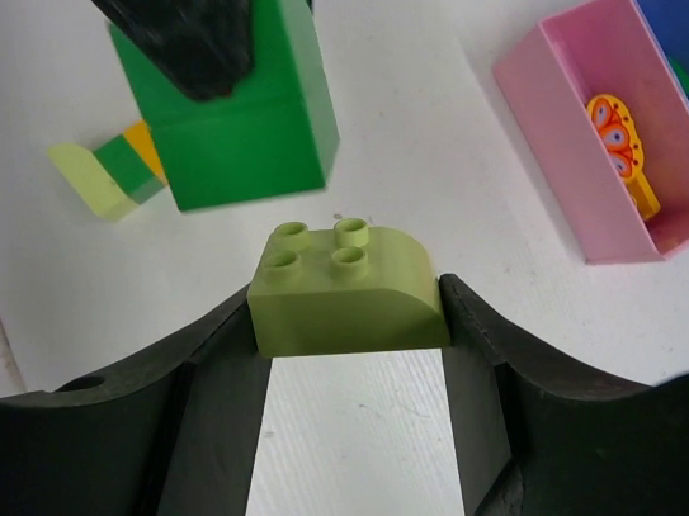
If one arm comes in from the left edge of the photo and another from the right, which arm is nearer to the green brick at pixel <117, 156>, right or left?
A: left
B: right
A
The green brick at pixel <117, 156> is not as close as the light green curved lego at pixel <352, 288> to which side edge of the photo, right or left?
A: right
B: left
A
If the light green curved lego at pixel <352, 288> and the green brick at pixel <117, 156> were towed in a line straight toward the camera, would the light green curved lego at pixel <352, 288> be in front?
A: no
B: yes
B
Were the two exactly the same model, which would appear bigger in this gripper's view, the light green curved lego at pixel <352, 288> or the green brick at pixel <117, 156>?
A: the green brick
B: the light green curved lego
B
